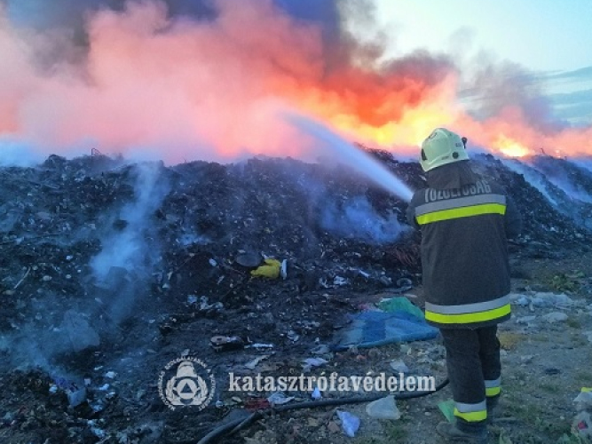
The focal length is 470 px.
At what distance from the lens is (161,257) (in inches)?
261

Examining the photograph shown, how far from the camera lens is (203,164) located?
8880 millimetres

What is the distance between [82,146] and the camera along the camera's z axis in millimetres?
9731

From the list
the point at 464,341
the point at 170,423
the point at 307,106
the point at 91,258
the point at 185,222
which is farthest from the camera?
the point at 307,106

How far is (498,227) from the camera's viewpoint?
2.89 m

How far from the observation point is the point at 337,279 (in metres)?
7.25

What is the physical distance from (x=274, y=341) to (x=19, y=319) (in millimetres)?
2702

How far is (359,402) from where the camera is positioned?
3.73 meters

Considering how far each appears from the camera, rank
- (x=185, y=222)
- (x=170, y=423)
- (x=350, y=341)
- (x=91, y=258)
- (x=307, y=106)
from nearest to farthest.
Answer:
1. (x=170, y=423)
2. (x=350, y=341)
3. (x=91, y=258)
4. (x=185, y=222)
5. (x=307, y=106)

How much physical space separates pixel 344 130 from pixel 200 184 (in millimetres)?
6789

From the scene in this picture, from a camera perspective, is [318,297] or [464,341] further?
[318,297]

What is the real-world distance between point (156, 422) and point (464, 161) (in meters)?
2.99

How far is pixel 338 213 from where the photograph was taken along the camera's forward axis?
9.15 m

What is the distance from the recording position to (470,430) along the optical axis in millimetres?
3022

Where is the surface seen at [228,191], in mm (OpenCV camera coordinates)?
(-1211, -550, 8441)

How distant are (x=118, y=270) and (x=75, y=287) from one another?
0.55 metres

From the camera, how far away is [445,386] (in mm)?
3932

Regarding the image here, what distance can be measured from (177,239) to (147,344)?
2.22 meters

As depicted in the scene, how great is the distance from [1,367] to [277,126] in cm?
803

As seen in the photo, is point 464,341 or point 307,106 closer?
point 464,341

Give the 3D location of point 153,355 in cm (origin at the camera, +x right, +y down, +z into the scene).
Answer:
(-148, 139, 488)

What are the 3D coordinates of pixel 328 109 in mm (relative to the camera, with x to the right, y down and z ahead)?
(1028, -3515, 14708)
